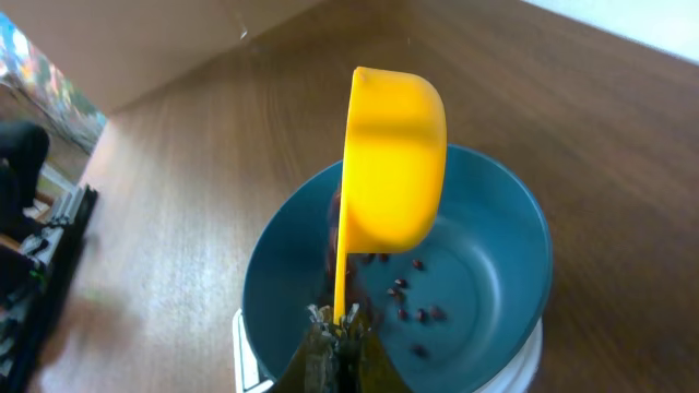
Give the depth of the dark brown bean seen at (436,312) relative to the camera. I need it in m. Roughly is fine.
0.23
